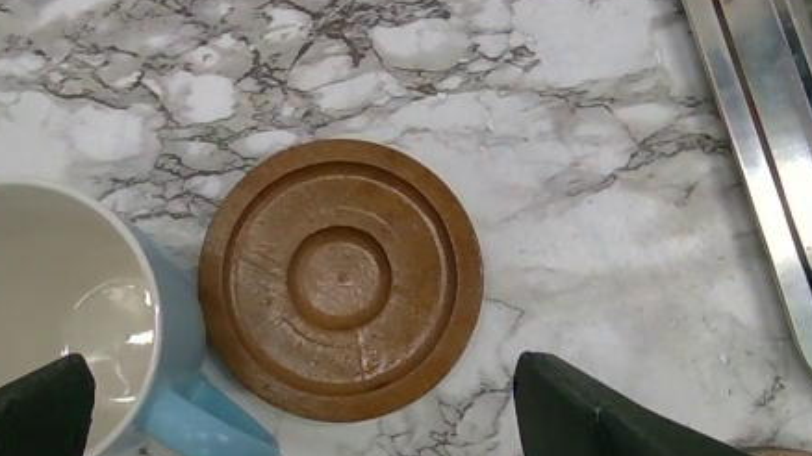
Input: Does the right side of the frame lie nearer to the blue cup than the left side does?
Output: no
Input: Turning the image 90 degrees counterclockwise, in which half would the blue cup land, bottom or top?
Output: bottom
